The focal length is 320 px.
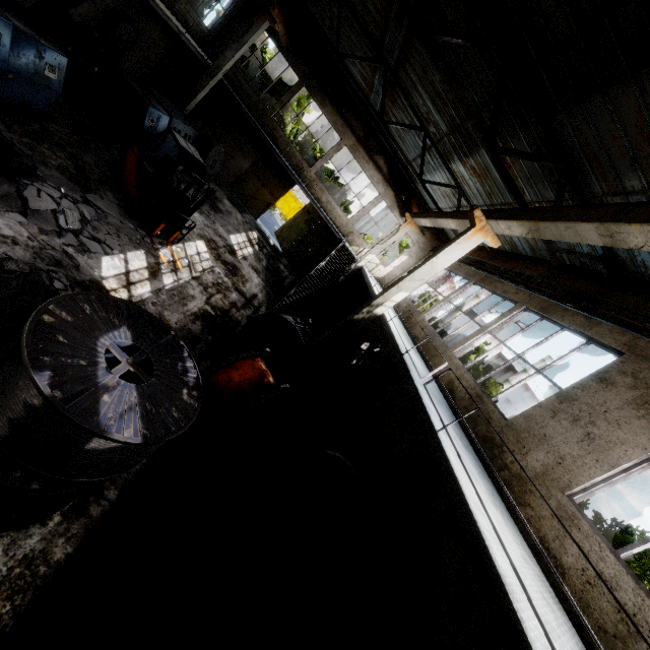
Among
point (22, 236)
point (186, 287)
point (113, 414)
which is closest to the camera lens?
point (113, 414)

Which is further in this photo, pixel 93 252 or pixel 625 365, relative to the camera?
pixel 93 252

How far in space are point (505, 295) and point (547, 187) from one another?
3.69m

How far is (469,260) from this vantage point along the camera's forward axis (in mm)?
15836

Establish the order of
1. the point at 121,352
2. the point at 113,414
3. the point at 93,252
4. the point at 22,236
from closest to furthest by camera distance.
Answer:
1. the point at 113,414
2. the point at 121,352
3. the point at 22,236
4. the point at 93,252

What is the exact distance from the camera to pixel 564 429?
6.10 m

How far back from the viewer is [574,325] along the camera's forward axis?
802 cm

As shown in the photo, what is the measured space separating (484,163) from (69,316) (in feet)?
40.3

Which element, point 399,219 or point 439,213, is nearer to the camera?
point 439,213

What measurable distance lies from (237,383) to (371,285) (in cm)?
958

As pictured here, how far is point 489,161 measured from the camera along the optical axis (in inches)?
421

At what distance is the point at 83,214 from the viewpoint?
24.7 ft

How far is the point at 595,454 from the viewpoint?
5.40 meters

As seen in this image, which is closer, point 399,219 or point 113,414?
point 113,414

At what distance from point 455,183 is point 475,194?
1223 millimetres

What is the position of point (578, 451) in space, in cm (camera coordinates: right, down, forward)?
(438, 219, 562)

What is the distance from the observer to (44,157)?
783 centimetres

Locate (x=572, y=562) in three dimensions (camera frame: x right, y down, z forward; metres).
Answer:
(3.44, 3.29, 4.52)

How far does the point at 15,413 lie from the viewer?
3.04 meters

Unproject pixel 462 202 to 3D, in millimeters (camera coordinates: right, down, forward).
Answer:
(6431, -5719, 15188)

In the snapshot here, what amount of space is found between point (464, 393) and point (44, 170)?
11.7 meters

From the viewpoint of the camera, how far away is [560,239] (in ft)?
20.5

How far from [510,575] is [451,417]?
15.0 ft
